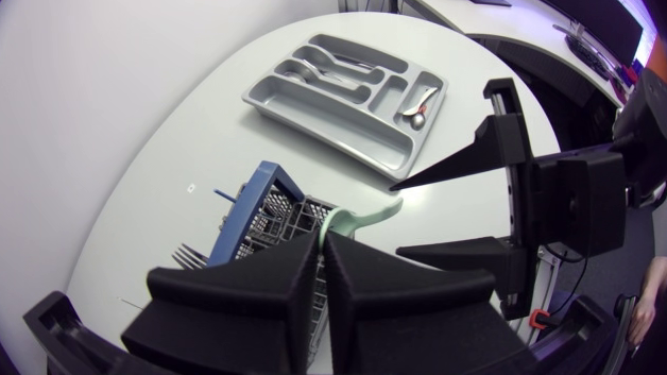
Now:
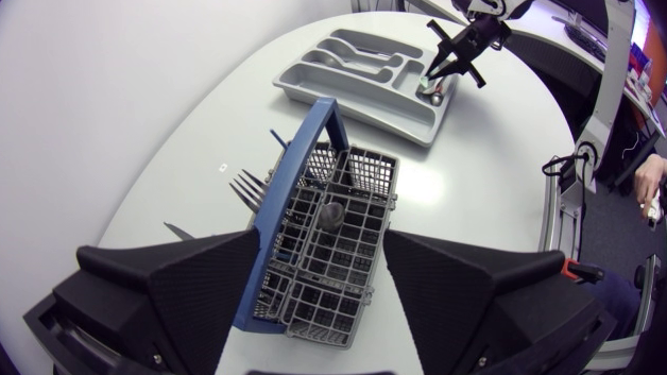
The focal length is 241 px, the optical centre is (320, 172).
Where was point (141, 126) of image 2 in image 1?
[116, 138]
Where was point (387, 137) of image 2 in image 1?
[357, 167]
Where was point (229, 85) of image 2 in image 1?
[204, 93]
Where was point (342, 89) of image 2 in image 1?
[315, 106]
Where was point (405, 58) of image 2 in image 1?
[387, 73]
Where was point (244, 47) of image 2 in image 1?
[222, 49]
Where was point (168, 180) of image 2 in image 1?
[141, 195]
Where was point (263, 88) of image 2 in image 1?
[236, 99]
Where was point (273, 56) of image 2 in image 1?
[250, 61]
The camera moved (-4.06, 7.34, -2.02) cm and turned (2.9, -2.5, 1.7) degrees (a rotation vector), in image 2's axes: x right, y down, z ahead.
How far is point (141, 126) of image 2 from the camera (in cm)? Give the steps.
In image 1: (116, 138)
Lens distortion: too large to triangulate
Depth by eye ≈ 51.0 cm
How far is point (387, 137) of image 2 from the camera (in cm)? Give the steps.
In image 1: (357, 167)
Lens distortion: small
Corrected for the turn = (357, 167) rotated by (-2.9, 2.5, -1.7) degrees = (368, 178)
Disparity in y = 178 − 137 = 41 px
Pixels from centre = 178 − 172 = 6 px
Depth = (focal length × move down − pixels from centre × move ahead) ÷ disparity = (241 × 7.34 − 6 × (-2.02)) ÷ 41 = (1768.94 − (-12.12)) ÷ 41 = 1781.06 ÷ 41 = 43.4 cm
